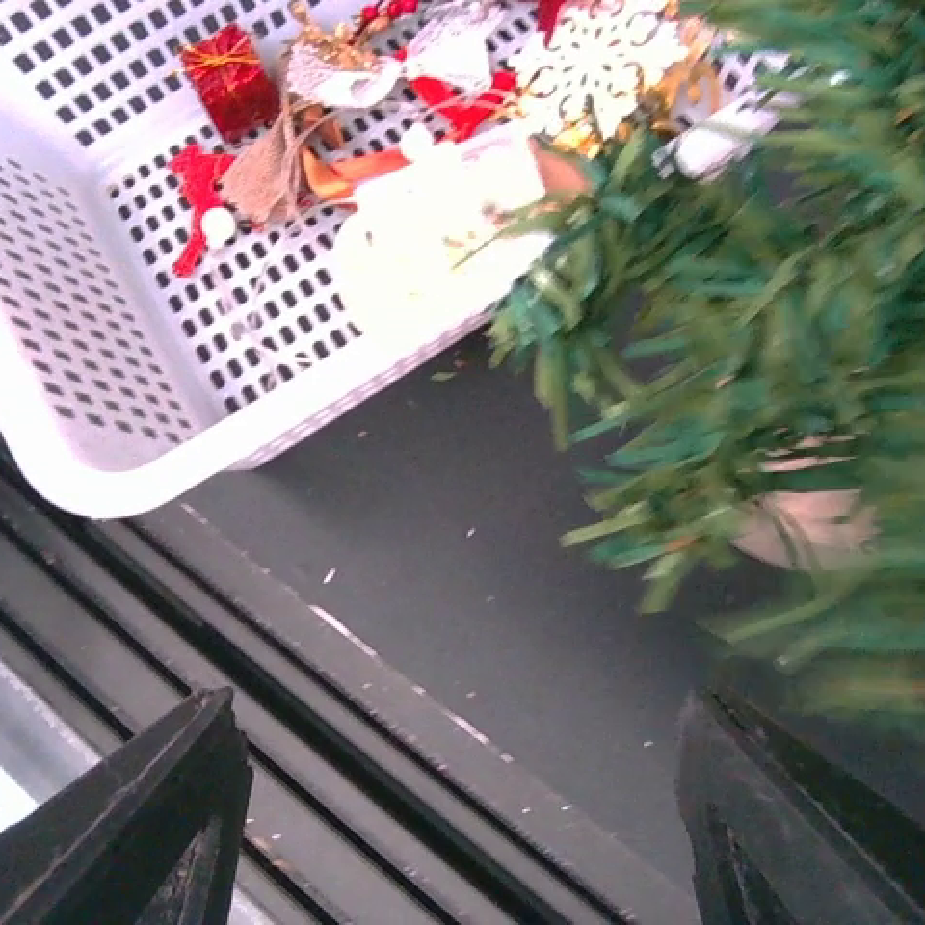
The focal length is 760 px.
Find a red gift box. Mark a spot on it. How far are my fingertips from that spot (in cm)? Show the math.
Where the fingertips would meet: at (463, 727), depth ~ 9.6 cm
Red gift box: at (237, 91), depth ~ 35.2 cm
Ahead = object depth - fingertip depth = 35.2 - 9.6 = 25.6 cm
Right of the fingertips ~ -9.8 cm
Down from the fingertips ~ -20.9 cm
Total distance = sqrt(ahead**2 + right**2 + down**2) = sqrt(25.6**2 + (-9.8)**2 + (-20.9)**2) = 34.5 cm
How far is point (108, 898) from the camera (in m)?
0.060
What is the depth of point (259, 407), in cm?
23.1
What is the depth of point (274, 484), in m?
0.337
